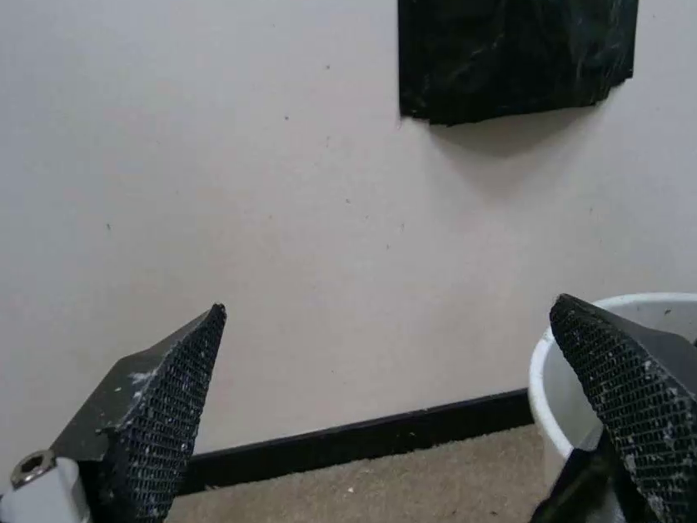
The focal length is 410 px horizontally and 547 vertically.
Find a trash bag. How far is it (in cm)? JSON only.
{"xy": [494, 46], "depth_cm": 49.6}
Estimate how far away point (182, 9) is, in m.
0.499
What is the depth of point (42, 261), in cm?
56.3
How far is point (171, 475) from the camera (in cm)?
9.2
